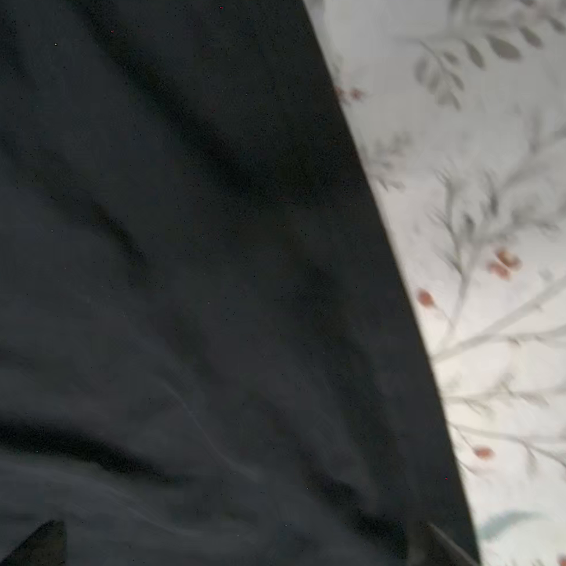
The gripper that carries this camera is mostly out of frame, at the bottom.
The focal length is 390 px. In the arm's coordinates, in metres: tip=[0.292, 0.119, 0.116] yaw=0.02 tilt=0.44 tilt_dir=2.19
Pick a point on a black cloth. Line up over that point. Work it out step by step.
Black cloth: at (54, 298)
Where the gripper would land: (286, 408)
Error right in the picture ≈ -0.118 m
Error up in the picture ≈ 0.049 m
Picture right, in the arm's axes = (cos(yaw), sin(yaw)) = (cos(0.02), sin(0.02)) = (1.000, 0.020)
Picture up, in the arm's axes = (-sin(yaw), cos(yaw)) = (-0.020, 1.000)
Move = error right · picture right + error up · picture up = -0.118 · (1.000, 0.020) + 0.049 · (-0.020, 1.000) = (-0.119, 0.047) m
Target = tip + move = (0.292, 0.119) + (-0.119, 0.047) = (0.173, 0.166) m
Distance to move = √((-0.119)² + 0.047²) = 0.128 m
Lined up before moving (within 0.02 m)? 0.128 ≥ 0.02, so no
